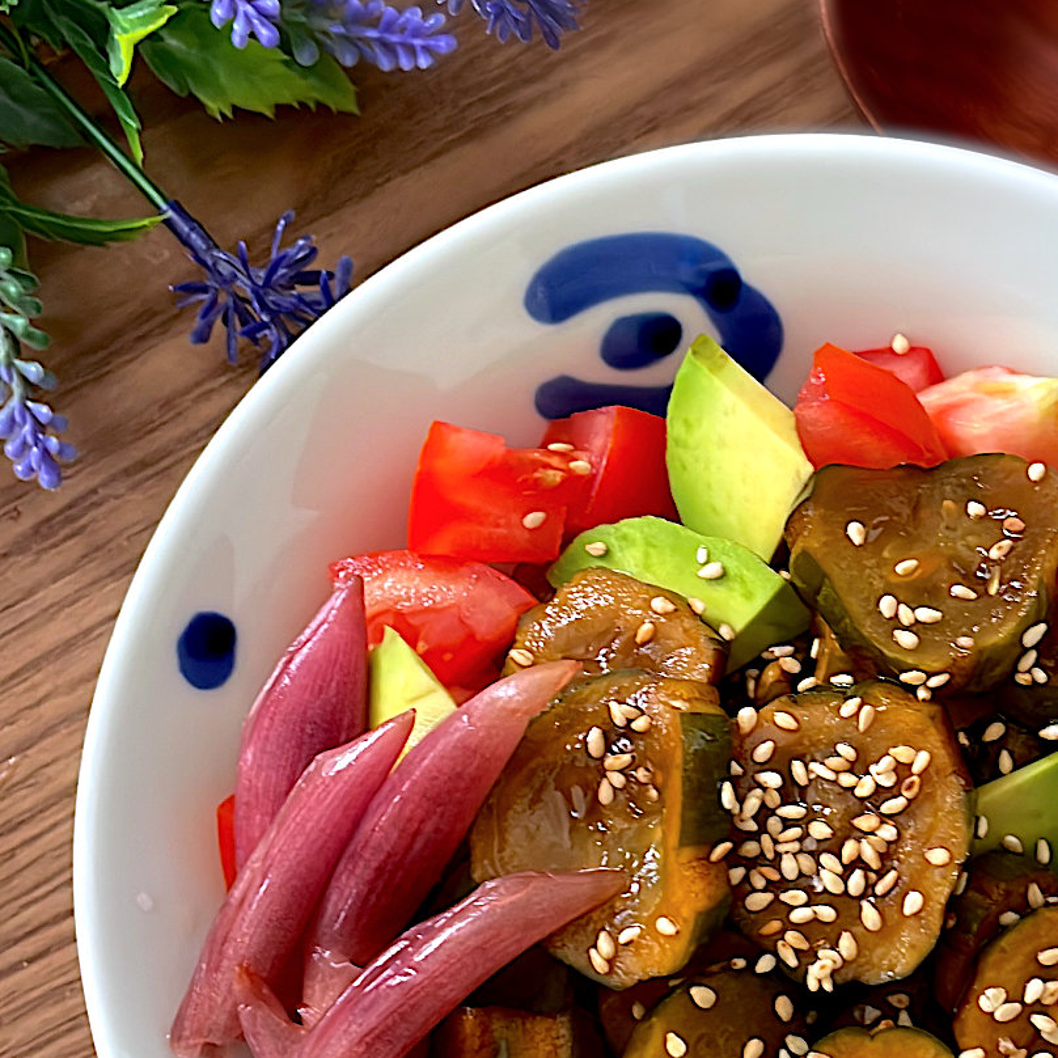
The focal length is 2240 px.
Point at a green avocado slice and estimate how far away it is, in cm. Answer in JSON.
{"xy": [694, 580], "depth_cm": 31.4}
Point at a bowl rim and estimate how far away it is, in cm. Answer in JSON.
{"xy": [96, 925], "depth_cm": 29.1}
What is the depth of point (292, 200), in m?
0.351
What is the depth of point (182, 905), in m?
0.302
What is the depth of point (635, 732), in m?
0.299
